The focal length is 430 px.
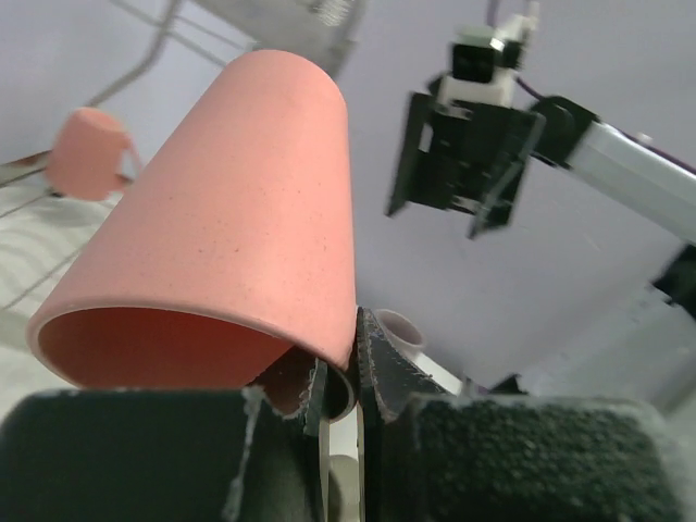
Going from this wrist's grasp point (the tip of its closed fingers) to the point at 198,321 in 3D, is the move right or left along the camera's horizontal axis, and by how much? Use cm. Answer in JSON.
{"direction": "left", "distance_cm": 5.2}

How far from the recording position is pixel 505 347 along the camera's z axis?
838 millimetres

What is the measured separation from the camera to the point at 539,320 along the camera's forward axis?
0.806 m

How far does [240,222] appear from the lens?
0.103 m

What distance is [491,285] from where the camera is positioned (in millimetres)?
827

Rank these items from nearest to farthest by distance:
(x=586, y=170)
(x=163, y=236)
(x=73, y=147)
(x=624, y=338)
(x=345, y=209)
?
1. (x=163, y=236)
2. (x=345, y=209)
3. (x=586, y=170)
4. (x=624, y=338)
5. (x=73, y=147)

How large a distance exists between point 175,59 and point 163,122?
0.400ft

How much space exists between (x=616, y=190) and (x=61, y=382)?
1.868ft

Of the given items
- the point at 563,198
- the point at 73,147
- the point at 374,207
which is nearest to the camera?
the point at 73,147

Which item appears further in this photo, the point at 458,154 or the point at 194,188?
the point at 458,154

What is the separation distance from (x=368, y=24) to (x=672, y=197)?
2.075ft

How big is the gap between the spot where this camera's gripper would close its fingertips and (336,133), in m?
0.069

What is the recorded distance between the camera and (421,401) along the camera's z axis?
1.34 inches

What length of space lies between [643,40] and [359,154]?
20.03 inches

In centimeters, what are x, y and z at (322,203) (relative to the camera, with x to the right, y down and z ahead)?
(-0.8, -1.8, 12.8)

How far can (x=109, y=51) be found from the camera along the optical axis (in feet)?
2.058

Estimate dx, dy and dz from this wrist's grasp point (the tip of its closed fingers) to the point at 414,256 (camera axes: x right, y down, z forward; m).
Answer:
(0.135, -0.037, 0.717)

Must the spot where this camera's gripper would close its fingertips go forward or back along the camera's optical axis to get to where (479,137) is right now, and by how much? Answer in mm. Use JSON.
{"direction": "forward", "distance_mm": 231}

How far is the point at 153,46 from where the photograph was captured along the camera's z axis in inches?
26.39

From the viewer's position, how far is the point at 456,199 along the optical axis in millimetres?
408

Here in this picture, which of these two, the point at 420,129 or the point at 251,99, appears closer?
the point at 251,99

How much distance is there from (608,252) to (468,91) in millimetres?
519

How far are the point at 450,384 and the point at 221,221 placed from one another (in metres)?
0.769

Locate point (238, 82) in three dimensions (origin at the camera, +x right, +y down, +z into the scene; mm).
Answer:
(-40, -67, 154)

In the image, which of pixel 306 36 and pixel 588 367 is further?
pixel 588 367

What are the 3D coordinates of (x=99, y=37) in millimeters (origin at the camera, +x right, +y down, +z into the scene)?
(-356, -326, 603)

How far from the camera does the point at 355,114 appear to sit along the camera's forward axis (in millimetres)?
859
